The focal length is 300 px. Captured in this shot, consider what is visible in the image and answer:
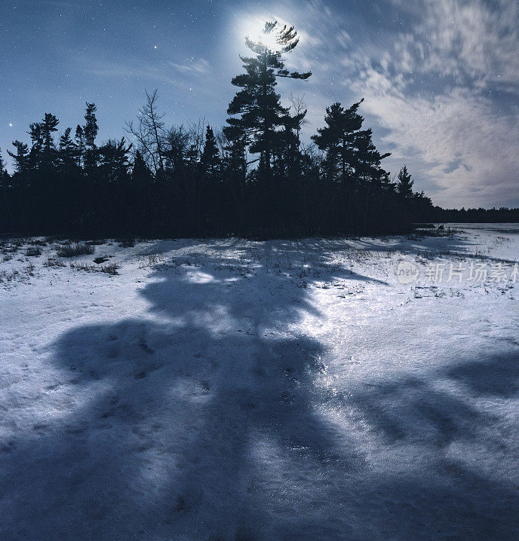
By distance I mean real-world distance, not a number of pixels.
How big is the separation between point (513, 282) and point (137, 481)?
9127 millimetres

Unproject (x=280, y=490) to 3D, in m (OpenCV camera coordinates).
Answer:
(0.15, 1.56, 2.12)

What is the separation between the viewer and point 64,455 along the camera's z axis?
2.45 metres

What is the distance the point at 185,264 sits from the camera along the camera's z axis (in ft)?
34.3

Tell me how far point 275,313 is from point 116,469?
372 centimetres

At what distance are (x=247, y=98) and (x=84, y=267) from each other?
76.0 feet

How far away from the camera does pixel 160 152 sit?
89.5ft

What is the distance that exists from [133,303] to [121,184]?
2122 cm

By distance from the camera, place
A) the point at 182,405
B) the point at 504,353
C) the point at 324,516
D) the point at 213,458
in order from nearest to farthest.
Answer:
the point at 324,516 < the point at 213,458 < the point at 182,405 < the point at 504,353

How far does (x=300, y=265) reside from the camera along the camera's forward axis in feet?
35.2

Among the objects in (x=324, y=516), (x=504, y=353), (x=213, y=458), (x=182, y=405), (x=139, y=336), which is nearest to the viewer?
(x=324, y=516)

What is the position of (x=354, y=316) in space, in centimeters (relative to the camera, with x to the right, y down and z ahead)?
(176, 85, 548)

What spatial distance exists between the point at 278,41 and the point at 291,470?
33.3 metres

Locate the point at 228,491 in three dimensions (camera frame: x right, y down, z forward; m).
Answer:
(-0.21, 1.56, 2.13)

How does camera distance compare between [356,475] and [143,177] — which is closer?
[356,475]

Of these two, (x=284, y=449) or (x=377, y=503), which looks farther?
(x=284, y=449)

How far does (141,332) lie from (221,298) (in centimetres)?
207

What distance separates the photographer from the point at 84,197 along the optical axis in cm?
2414

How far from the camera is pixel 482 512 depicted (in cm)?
185

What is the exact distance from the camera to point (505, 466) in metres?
2.17

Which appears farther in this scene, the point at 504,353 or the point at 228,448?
the point at 504,353

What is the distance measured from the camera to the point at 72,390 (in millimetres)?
3291

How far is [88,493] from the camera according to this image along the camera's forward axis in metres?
2.11
